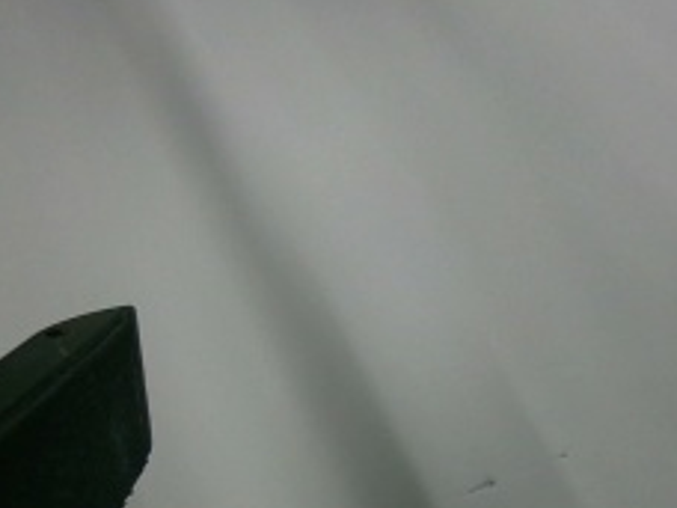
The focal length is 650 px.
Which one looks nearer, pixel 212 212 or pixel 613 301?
pixel 613 301

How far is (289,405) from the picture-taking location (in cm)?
15.6

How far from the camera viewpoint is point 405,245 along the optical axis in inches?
6.56

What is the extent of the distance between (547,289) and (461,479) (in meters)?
0.051

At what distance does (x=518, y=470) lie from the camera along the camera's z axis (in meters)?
0.141

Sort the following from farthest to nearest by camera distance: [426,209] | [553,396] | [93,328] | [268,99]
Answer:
[268,99]
[426,209]
[553,396]
[93,328]

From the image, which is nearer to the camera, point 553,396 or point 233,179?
point 553,396

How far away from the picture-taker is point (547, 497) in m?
0.138

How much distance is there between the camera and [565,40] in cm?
18.3

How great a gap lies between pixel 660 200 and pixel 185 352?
127mm

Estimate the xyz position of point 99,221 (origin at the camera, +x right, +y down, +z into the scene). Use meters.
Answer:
(-0.064, -0.009, 0.184)

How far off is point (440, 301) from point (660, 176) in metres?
0.067

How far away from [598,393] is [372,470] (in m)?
0.056

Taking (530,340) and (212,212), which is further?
(212,212)

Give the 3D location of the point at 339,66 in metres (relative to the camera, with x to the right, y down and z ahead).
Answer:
(0.001, -0.054, 0.191)

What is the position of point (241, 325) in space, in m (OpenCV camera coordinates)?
(-0.024, 0.018, 0.166)

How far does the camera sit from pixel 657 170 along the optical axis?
0.163 metres

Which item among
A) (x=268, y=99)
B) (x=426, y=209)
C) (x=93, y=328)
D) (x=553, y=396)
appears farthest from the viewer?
(x=268, y=99)

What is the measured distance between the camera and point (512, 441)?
14.4 cm

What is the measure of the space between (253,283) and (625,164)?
0.102 metres

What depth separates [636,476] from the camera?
0.447 feet

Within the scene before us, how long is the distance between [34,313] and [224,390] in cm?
5.7

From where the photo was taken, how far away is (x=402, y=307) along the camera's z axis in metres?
0.160
